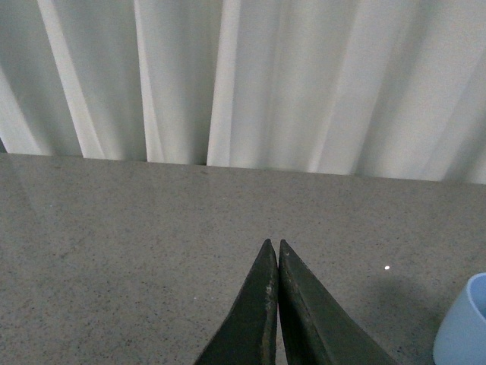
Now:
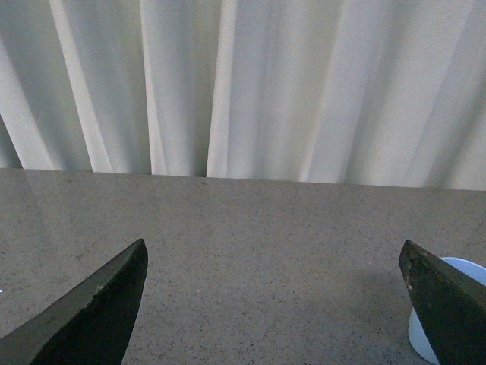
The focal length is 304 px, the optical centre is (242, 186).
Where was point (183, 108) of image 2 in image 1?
[181, 89]
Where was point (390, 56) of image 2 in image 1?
[417, 33]
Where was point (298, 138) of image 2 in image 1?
[308, 124]
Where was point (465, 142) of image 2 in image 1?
out of view
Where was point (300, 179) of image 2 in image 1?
[309, 169]
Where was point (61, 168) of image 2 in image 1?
[48, 153]
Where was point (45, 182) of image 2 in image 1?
[31, 168]
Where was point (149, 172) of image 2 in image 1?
[144, 159]
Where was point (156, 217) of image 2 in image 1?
[151, 211]
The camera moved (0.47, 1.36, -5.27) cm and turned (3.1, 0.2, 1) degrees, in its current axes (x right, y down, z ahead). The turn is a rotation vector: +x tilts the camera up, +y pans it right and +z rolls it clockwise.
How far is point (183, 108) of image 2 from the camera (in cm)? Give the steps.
In image 1: (181, 89)
Lens distortion: small
Without the rotation = (181, 89) rotated by (-3.1, -0.2, -1) degrees = (179, 108)
Parallax in x = 179 - 183 = -4 px, too small to triangulate
Depth ~ 57.9 cm
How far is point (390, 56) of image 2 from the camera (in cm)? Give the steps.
In image 1: (417, 33)
Lens distortion: small
Without the rotation = (417, 33) rotated by (-3.1, -0.2, -1) degrees = (409, 50)
Parallax in x = 409 - 390 = 19 px
Pixels from centre = 409 - 242 = 167 px
Depth = (focal length * move right - pixels from centre * move ahead) / parallax = (304 * 0.47 - 167 * (-5.27)) / 19 = (142.88 - (-880.09)) / 19 = 1022.97 / 19 = 53.8 cm
